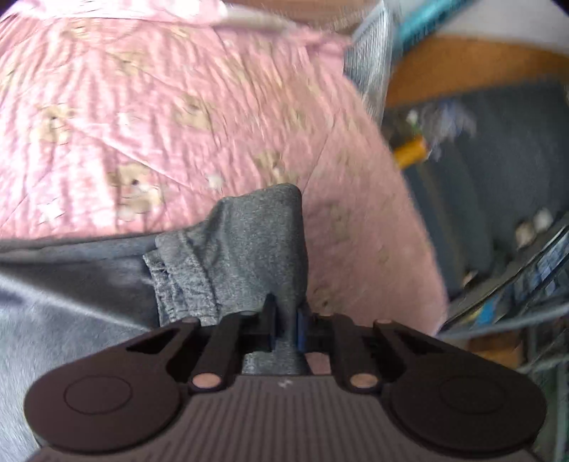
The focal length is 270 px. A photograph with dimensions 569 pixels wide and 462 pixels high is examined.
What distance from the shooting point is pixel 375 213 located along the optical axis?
1.540 feet

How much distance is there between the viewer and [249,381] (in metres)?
0.061

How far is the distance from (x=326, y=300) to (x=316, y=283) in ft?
0.090

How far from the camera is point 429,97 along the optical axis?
115.7cm

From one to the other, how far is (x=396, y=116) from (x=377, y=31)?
0.887 meters

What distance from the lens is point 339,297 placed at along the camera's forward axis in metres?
0.347

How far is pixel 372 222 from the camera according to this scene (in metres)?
0.454

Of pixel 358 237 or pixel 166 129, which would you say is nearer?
pixel 166 129

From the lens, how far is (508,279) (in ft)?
3.626

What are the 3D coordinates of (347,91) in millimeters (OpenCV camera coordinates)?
(149, -374, 579)

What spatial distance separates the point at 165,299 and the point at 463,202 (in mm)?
1565

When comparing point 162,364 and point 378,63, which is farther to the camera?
point 378,63

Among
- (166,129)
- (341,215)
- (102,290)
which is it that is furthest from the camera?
(341,215)

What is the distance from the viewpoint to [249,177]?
31.0 cm

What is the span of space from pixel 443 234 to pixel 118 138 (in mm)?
1576

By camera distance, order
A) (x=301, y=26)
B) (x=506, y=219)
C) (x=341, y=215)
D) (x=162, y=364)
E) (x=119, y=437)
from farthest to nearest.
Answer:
(x=506, y=219) → (x=301, y=26) → (x=341, y=215) → (x=162, y=364) → (x=119, y=437)

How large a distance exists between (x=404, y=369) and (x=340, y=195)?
36.8 centimetres

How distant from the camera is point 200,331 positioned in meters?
0.091

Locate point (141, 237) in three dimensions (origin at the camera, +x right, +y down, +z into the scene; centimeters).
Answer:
(-12.7, -0.2, 20.5)

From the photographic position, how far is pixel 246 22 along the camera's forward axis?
378 millimetres

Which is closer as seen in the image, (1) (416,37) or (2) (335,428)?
(2) (335,428)

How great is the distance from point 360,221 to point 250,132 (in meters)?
0.225

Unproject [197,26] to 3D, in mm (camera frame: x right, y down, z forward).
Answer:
(-155, -366, 324)
